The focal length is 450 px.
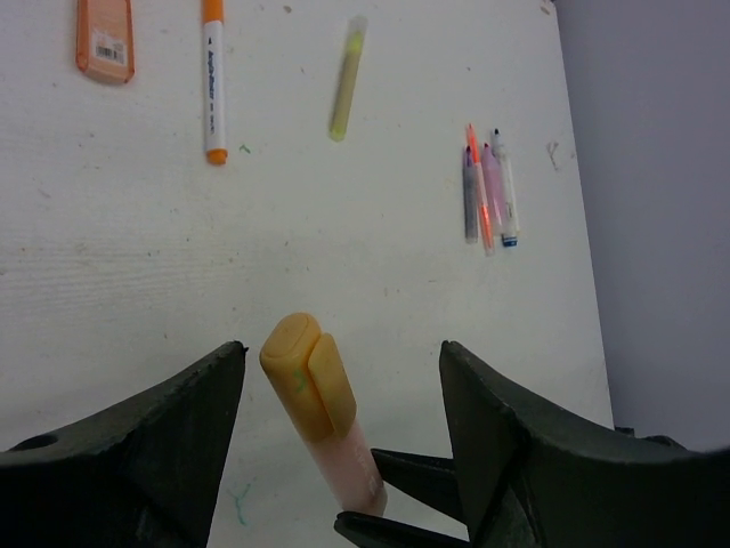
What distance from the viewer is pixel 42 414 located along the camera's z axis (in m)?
0.21

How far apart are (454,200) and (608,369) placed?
0.47 m

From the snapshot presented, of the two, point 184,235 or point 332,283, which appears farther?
point 332,283

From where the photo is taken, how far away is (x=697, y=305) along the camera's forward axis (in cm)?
64.0

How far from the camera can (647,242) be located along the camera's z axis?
2.237 ft

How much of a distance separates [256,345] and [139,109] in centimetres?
15.6

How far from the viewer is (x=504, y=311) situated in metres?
0.50

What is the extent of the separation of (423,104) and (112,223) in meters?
0.31

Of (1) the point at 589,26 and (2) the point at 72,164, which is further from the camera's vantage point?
(1) the point at 589,26

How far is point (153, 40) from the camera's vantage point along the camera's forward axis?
264 mm

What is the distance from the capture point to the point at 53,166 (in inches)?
8.75

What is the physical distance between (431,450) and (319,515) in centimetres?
12.4

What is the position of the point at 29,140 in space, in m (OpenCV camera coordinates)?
(-0.169, -0.067, 0.217)

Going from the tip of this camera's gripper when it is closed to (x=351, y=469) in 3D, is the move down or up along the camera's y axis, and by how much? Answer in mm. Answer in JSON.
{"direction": "down", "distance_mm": 47}

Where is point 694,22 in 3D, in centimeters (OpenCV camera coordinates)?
(46.1, -36.5, 63.1)

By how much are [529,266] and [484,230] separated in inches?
4.23

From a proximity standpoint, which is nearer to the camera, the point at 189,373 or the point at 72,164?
the point at 189,373

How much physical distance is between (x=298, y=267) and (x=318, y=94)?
14.1 cm

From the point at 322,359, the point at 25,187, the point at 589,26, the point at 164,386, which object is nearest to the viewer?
the point at 164,386

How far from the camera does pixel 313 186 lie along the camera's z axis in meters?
0.33

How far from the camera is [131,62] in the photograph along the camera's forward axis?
244mm

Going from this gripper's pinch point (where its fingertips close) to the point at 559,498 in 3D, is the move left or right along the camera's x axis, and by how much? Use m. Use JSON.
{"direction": "right", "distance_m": 0.036}

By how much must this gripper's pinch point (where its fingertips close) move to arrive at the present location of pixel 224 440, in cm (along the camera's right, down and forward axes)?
(-3.5, 2.3, -2.0)

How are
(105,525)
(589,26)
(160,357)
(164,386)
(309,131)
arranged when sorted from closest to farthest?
(105,525) → (164,386) → (160,357) → (309,131) → (589,26)

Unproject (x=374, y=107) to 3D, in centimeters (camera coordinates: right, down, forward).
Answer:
(0.2, -14.9, 39.1)

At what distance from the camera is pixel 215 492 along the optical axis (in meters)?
0.12

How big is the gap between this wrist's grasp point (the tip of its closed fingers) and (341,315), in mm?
192
